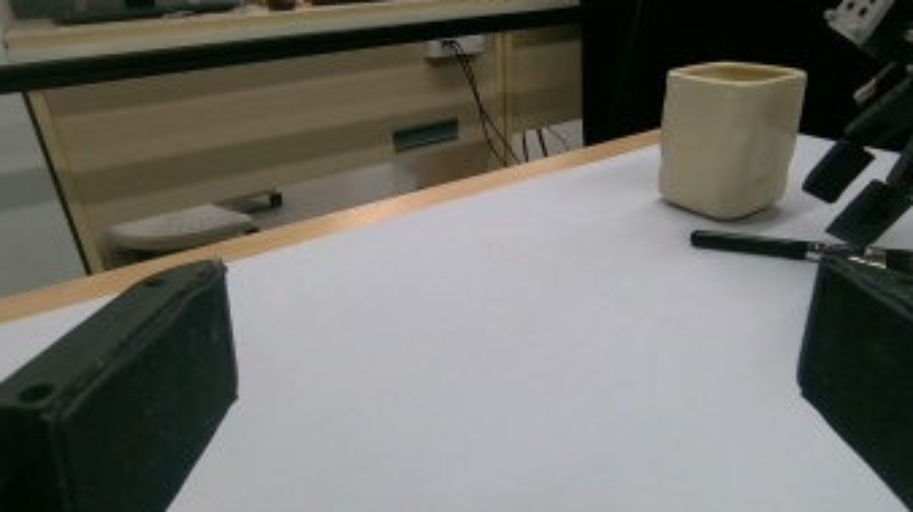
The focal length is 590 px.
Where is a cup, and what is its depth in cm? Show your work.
Pixel: (732, 101)
Opposite edges: (663, 131), (792, 148)
Apparent size = √((792 − 663)² + (148 − 131)²) = 130 px
Real size ≈ 9.5 cm
Depth = focal length × real size / apparent size = 590 × 9.5 / 130 = 43.1 cm
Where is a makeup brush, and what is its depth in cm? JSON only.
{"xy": [713, 237], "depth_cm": 41.6}
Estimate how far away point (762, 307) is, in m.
0.345
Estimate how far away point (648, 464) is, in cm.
24.3
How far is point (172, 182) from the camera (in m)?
1.377
